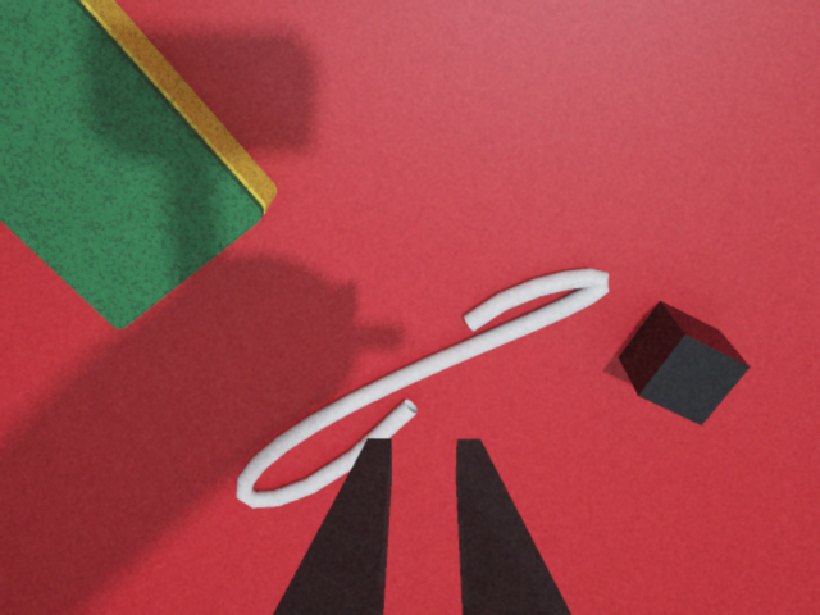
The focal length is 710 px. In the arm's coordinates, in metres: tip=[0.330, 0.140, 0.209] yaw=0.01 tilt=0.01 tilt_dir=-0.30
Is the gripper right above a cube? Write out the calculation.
Cube: pixel (682, 363)
Going straight down, the gripper lands at: (420, 220)
Gap right in the image ≈ 0.088 m
Gap up in the image ≈ -0.041 m
Image right, in the arm's axes = (cos(yaw), sin(yaw)) = (cos(0.01), sin(0.01)) = (1.000, 0.010)
Image up, in the arm's axes = (-sin(yaw), cos(yaw)) = (-0.010, 1.000)
Move = gap right * image right + gap up * image up = 0.088 * (1.000, 0.010) + (-0.041) * (-0.010, 1.000) = (0.088, -0.040) m
Target = tip + move = (0.330, 0.140) + (0.088, -0.040) = (0.418, 0.100) m
Length of the move = sqrt(0.088^2 + (-0.040)^2) = 0.097 m
Lined up (within 0.02 m)? 0.097 >= 0.02, so no
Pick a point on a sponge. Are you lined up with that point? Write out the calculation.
Sponge: pixel (113, 158)
Going straight down, the gripper lands at: (420, 220)
Gap right in the image ≈ -0.090 m
Gap up in the image ≈ 0.028 m
Image right, in the arm's axes = (cos(yaw), sin(yaw)) = (cos(0.01), sin(0.01)) = (1.000, 0.010)
Image up, in the arm's axes = (-sin(yaw), cos(yaw)) = (-0.010, 1.000)
Move = gap right * image right + gap up * image up = -0.090 * (1.000, 0.010) + 0.028 * (-0.010, 1.000) = (-0.090, 0.027) m
Target = tip + move = (0.330, 0.140) + (-0.090, 0.027) = (0.240, 0.167) m
Length of the move = sqrt((-0.090)^2 + 0.027^2) = 0.094 m
Lined up (within 0.02 m)? 0.094 >= 0.02, so no
